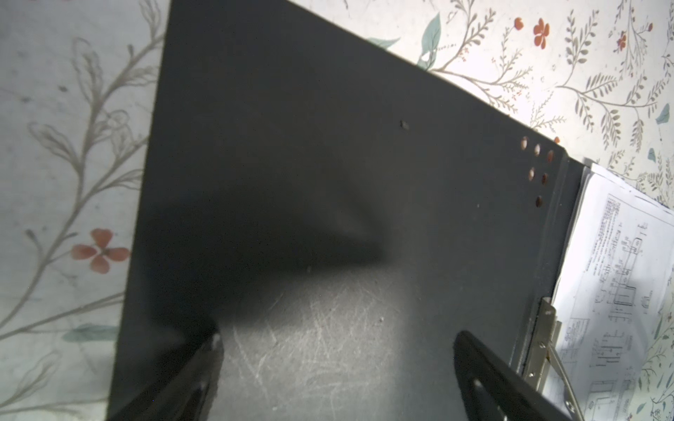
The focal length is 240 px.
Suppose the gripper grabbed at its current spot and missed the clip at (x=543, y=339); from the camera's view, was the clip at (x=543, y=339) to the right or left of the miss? right
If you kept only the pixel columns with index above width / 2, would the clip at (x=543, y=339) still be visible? yes
